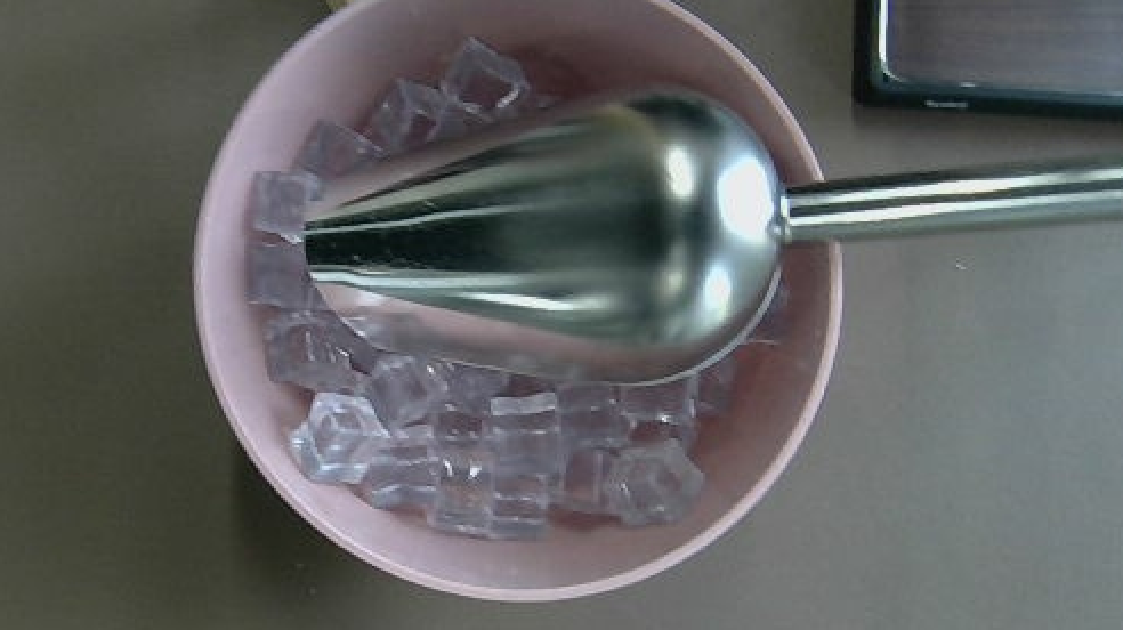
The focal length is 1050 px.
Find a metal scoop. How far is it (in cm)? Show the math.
Location: (596, 240)
Opposite edges: (703, 98), (749, 329)
Apparent span = √((749 − 703)² + (329 − 98)²) = 236 px
True span ≈ 7.1 cm
Depth = focal length × true span / apparent span = 1050 × 7.1 / 236 = 31.6 cm
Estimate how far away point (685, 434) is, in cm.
36.3
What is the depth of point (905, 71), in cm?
42.2
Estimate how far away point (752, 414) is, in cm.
34.9
